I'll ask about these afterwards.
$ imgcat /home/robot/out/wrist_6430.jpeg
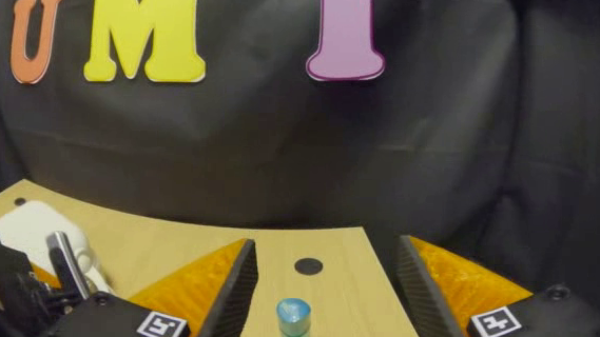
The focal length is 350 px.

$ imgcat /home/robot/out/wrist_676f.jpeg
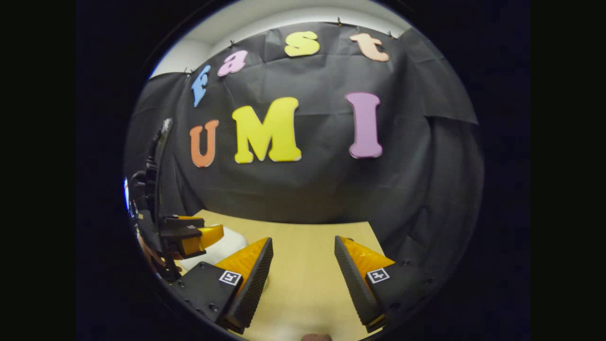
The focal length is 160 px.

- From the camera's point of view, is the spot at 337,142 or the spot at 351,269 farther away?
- The spot at 337,142
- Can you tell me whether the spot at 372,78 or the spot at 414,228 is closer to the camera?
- The spot at 372,78
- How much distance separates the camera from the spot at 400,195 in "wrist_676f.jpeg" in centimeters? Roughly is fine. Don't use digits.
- Sixty-six centimetres
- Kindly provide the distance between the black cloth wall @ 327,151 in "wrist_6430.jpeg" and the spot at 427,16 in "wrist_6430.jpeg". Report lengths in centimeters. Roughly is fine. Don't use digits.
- Forty-one centimetres
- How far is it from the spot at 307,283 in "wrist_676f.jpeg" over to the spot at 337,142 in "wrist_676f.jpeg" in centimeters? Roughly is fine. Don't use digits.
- Sixty-two centimetres
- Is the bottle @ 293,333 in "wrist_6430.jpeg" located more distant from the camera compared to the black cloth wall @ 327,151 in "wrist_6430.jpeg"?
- Nope
